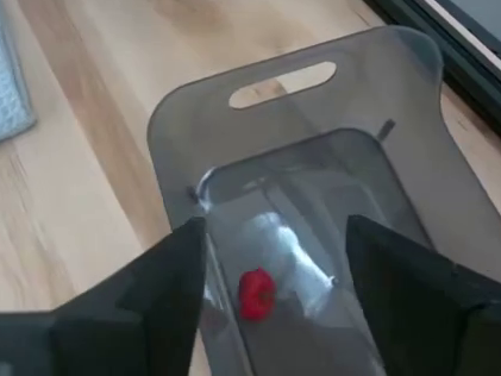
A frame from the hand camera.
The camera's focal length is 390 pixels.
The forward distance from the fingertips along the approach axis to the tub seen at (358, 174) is 12.8 centimetres.
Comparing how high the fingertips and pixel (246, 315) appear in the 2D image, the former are higher.
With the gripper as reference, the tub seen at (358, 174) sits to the right.
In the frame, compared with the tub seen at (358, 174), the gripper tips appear lower.
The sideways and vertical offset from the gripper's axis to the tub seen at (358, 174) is 6.3 centimetres right and 3.5 centimetres down.
